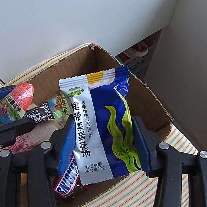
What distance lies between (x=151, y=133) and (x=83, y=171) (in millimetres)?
61

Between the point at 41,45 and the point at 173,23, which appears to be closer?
the point at 41,45

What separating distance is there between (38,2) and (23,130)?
181 mm

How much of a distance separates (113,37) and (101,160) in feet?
1.072

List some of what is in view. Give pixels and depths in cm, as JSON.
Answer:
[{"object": "open cardboard box", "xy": [149, 93], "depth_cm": 16.7}, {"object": "black sweet", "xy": [38, 115], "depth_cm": 17.0}]

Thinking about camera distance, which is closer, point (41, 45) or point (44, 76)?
point (44, 76)

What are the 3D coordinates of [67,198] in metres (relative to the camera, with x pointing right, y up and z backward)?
(-0.043, -0.119, -0.142)

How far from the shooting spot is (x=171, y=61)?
624 millimetres

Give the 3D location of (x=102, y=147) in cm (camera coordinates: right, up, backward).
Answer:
(-0.1, -3.5, -10.9)

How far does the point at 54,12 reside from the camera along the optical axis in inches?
7.44

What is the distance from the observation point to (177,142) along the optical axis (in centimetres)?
20.1

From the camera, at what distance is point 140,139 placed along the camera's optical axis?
9.2 centimetres

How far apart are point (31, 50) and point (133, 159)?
23.8 cm

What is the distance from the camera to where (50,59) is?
265 millimetres

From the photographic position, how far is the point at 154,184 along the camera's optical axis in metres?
0.178

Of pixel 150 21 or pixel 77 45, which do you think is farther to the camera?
pixel 150 21

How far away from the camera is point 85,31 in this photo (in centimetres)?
27.1

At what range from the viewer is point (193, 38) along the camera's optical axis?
44.0 cm
